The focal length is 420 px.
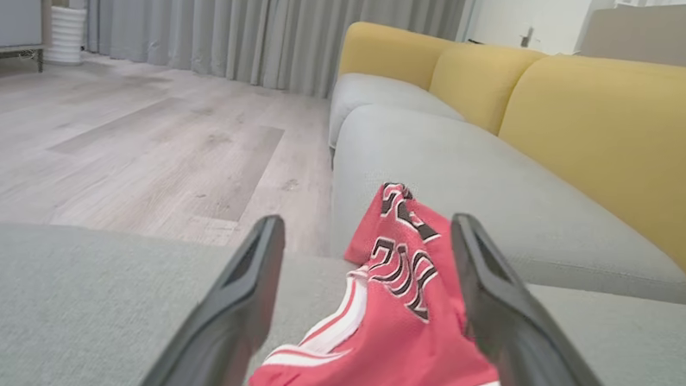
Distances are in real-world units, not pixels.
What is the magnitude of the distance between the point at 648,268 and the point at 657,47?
1.022 metres

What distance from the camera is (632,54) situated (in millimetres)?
1394

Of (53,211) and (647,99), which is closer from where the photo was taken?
(647,99)

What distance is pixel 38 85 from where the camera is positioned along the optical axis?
2.210m

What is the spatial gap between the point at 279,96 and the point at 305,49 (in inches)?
21.25

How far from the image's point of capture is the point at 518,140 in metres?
1.455

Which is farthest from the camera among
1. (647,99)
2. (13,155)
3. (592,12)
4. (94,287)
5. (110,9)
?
(110,9)

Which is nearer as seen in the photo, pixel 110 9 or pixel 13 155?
pixel 13 155

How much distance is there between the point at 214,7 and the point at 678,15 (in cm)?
308.7

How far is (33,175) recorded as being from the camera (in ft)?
4.157

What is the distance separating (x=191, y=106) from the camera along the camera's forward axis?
2.436m

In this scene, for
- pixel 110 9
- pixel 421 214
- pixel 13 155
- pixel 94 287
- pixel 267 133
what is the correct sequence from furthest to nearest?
pixel 110 9 → pixel 267 133 → pixel 13 155 → pixel 421 214 → pixel 94 287

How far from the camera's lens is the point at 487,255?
3.60 inches

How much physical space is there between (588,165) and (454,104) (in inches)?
45.54

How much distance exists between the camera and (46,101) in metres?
1.961

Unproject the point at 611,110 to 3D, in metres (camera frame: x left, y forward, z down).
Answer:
(-0.668, 1.008, -0.207)

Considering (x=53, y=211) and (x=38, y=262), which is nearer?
(x=38, y=262)

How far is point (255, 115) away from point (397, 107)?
1222 mm

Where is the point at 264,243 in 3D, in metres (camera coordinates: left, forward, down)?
(0.017, 0.093, 0.011)

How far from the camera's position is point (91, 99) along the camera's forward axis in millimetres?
2147

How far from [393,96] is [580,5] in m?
0.877

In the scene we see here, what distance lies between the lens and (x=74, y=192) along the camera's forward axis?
122.7 cm

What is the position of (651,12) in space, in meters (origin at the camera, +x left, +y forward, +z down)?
(-1.032, 1.332, -0.605)
